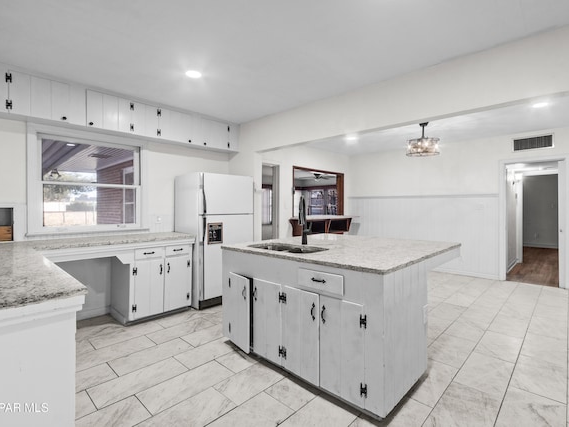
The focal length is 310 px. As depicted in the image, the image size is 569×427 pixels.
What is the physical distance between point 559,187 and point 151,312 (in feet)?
20.2

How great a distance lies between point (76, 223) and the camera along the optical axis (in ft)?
12.1

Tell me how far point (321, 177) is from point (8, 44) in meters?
7.41

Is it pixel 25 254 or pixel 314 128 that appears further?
pixel 314 128

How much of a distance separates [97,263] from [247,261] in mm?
2239

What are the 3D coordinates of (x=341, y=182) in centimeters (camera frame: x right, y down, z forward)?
(133, -72, 709)

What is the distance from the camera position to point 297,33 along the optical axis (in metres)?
2.33

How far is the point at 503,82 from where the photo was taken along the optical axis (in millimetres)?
2397

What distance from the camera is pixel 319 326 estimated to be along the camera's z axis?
207cm

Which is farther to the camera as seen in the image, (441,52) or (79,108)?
(79,108)

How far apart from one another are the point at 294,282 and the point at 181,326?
1.83m

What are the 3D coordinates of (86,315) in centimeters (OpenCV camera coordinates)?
(-229, 119, 370)

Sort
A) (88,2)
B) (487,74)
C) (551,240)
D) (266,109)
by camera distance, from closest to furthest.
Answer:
(88,2), (487,74), (266,109), (551,240)

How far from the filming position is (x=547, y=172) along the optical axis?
6791 mm

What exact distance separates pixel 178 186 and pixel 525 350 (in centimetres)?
428

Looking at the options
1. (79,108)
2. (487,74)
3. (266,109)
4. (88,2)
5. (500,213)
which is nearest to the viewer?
(88,2)

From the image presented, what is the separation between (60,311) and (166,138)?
3.24 meters

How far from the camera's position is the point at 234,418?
1.89 metres

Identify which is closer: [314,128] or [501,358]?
[501,358]

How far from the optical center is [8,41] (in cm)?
251

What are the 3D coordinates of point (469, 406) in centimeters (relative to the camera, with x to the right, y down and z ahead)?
(120, 125, 193)

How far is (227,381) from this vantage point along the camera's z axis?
2.30 meters

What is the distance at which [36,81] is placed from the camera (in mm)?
3080
